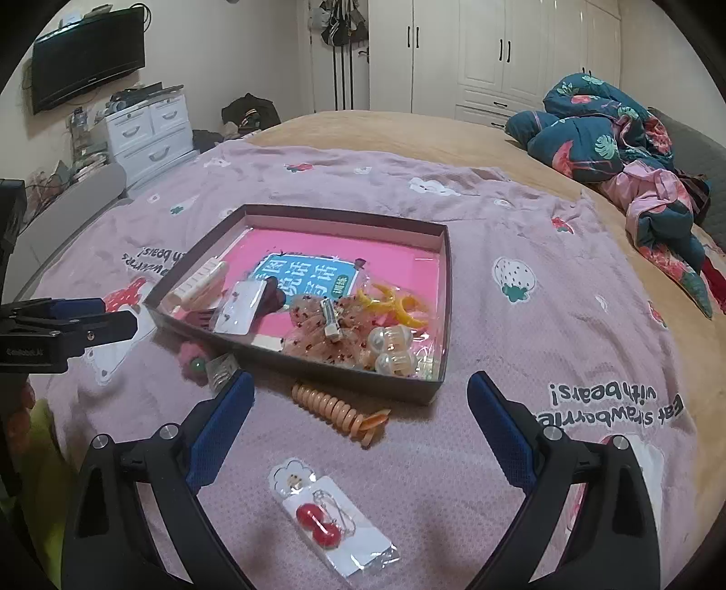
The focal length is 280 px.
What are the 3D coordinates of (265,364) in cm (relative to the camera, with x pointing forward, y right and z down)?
(22.1, -8.0, 5.5)

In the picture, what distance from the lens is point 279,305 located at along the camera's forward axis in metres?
0.28

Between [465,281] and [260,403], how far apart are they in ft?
0.81

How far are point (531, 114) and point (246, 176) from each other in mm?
1181

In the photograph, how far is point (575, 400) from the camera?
7.64 inches

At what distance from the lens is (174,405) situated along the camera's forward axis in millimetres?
197

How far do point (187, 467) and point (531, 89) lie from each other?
2.82m

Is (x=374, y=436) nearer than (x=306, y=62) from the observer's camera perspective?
Yes

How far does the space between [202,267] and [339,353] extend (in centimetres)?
18.3

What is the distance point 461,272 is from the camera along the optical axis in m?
0.31

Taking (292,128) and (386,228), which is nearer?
(386,228)

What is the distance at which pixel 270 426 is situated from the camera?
7.69 inches

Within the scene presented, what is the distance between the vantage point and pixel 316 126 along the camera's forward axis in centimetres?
100.8

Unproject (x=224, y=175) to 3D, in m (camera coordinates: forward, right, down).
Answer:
(0.559, -0.323, -0.292)

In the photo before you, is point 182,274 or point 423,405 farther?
point 182,274

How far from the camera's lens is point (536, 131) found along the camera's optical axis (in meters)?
0.85

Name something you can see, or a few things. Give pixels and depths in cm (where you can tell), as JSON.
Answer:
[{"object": "white plastic drawer chest", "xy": [150, 132], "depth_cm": 95.2}, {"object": "black wall-mounted television", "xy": [89, 57]}]

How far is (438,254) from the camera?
0.35 metres
